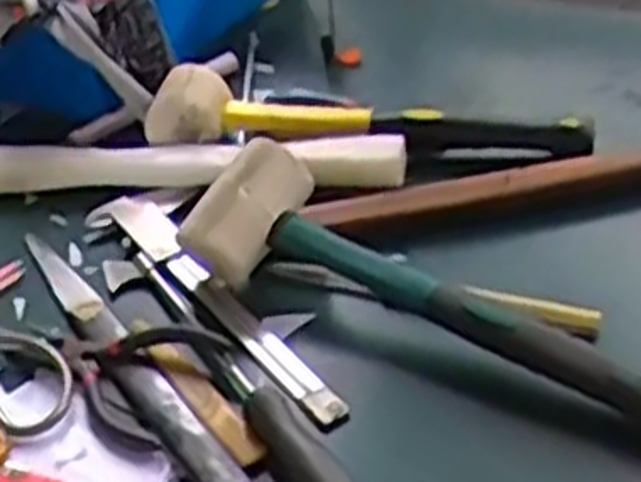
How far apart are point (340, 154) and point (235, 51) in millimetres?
175

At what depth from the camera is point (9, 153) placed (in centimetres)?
73.8

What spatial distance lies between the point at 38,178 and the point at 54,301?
0.11 m

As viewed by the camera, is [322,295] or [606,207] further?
[606,207]

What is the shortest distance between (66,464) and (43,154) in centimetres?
25.8

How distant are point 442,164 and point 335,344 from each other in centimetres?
20.8

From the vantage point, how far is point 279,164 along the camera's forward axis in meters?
0.63

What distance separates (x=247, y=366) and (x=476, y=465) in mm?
132

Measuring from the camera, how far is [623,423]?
0.54 m

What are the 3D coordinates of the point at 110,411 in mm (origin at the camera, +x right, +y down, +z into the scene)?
(-106, 86, 573)

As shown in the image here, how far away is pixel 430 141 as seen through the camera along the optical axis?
2.548ft

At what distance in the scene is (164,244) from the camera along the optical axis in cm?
67.0

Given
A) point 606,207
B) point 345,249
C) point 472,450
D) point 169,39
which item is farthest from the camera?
point 169,39

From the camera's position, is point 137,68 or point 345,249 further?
point 137,68

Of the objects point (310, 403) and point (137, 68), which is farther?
point (137, 68)

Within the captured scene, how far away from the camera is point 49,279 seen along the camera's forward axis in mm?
670

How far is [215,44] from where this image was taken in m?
0.85

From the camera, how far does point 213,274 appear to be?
633 millimetres

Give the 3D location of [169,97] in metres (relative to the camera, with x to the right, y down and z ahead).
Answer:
(-0.099, -0.094, 0.736)

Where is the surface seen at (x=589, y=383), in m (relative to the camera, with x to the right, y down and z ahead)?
(0.127, 0.067, 0.544)

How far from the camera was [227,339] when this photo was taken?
1.969 feet

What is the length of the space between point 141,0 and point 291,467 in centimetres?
38.2

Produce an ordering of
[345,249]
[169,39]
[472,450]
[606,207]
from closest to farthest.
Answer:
1. [472,450]
2. [345,249]
3. [606,207]
4. [169,39]
